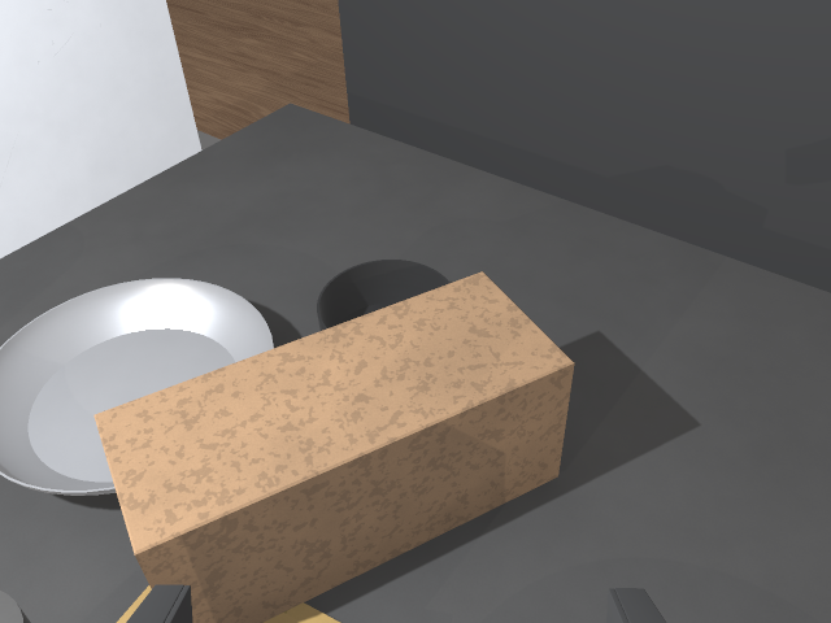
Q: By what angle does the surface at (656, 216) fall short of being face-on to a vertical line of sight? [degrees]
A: 90°.
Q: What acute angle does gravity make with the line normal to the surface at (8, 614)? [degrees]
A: 0°.
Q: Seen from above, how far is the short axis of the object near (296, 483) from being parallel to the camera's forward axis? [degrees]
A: 28°.
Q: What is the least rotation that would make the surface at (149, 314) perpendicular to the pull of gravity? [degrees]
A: 38°.
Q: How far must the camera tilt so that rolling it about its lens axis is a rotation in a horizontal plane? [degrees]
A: 49°.
